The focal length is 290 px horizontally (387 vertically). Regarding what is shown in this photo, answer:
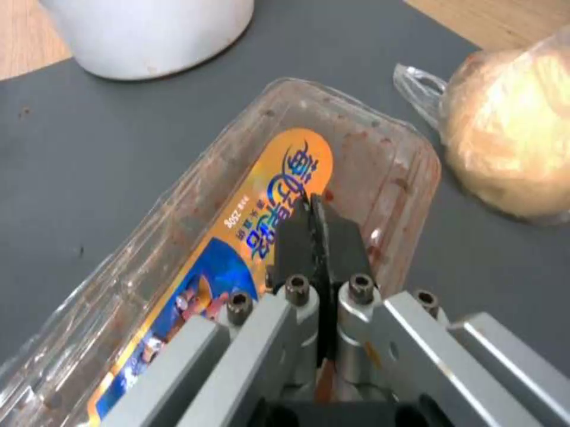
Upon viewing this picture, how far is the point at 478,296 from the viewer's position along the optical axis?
140mm

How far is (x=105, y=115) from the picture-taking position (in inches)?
9.01

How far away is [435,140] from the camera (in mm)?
200

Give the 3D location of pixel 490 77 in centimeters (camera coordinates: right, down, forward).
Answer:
(10.7, -5.3, 15.0)

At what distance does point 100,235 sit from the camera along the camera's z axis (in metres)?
0.175

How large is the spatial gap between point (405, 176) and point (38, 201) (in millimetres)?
241

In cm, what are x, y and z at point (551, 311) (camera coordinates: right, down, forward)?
(12.5, 3.5, 13.5)

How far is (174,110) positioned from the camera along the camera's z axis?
0.747 feet

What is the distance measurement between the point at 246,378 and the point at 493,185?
0.515 feet

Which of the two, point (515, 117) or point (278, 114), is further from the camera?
point (278, 114)

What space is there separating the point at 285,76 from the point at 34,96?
0.217 m

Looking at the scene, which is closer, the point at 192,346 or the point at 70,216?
the point at 192,346

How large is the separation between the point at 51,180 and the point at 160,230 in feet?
0.314

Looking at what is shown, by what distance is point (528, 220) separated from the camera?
157 mm

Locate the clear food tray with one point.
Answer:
(249, 237)

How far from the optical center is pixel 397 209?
0.559 ft

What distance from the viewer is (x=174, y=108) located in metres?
0.228

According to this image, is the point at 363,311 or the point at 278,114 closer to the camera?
the point at 363,311
